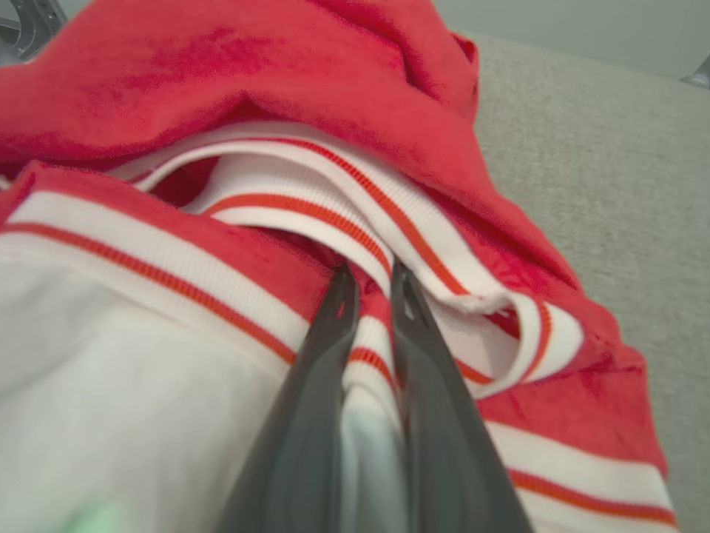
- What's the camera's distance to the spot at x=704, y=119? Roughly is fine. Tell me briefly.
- Depth: 0.17m.
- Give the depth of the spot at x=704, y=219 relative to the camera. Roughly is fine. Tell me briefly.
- Its depth is about 0.13m.
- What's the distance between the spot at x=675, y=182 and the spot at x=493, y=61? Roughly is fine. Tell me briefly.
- Around 0.10m, point to point.
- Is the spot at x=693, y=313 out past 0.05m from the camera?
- yes
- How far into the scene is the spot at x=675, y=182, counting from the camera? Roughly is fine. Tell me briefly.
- Looks like 0.14m.
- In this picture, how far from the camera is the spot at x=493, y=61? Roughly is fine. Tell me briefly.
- The spot at x=493, y=61 sits about 0.18m away.
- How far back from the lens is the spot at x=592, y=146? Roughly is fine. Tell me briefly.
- It's about 0.15m away.
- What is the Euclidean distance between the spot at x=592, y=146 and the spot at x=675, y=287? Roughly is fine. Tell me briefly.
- It comes to 0.07m.
